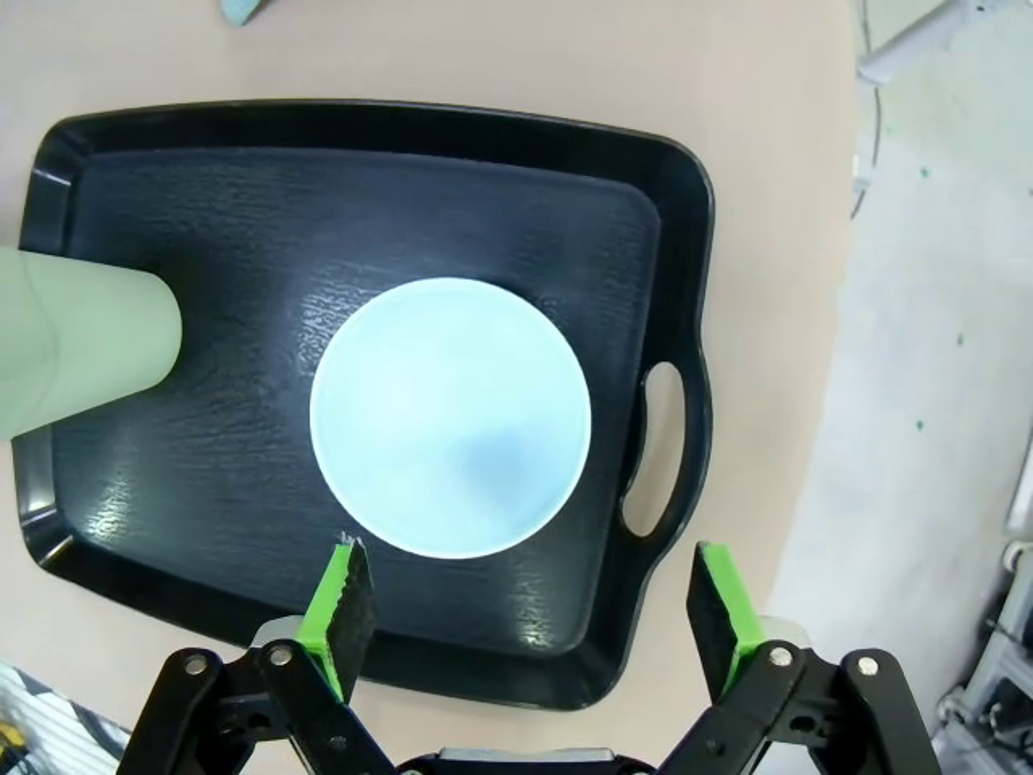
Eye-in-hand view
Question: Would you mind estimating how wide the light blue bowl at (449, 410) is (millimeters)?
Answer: 112 millimeters

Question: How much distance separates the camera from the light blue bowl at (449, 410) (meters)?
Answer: 0.234 meters

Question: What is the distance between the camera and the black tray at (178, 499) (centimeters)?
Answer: 29.3 centimeters

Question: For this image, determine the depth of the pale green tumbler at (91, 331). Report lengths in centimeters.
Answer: 20.3 centimeters

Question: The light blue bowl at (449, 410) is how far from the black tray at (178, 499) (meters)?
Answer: 0.186 meters

